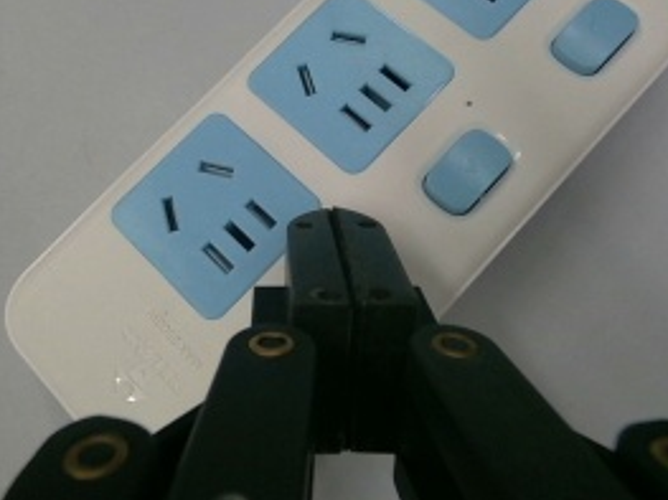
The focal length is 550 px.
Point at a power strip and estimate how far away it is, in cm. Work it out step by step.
Pixel: (346, 138)
Opposite edges: (254, 48), (472, 274)
Size in the image = √((472 − 254)² + (274 − 48)²) = 314 px
Real size ≈ 6.8 cm
Depth = focal length × real size ÷ size in the image = 550 × 6.8 ÷ 314 = 11.9 cm
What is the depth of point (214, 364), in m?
0.11
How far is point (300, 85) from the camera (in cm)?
12.0
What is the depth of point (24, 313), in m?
0.12
